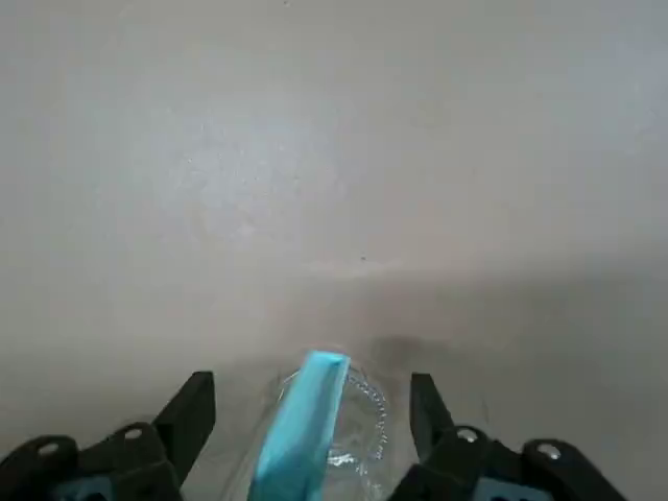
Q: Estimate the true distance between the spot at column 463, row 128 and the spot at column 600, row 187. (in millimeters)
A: 87
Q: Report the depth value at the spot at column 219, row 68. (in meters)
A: 0.256
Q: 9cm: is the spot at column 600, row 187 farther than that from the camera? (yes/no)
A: Yes
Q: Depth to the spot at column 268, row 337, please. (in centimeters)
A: 26.4
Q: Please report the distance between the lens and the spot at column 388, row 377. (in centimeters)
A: 25.7
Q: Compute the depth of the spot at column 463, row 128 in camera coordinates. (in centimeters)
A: 24.2
